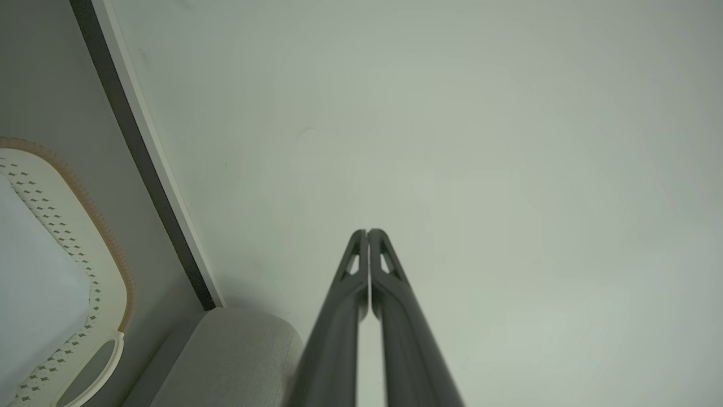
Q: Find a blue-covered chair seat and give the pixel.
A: not in view
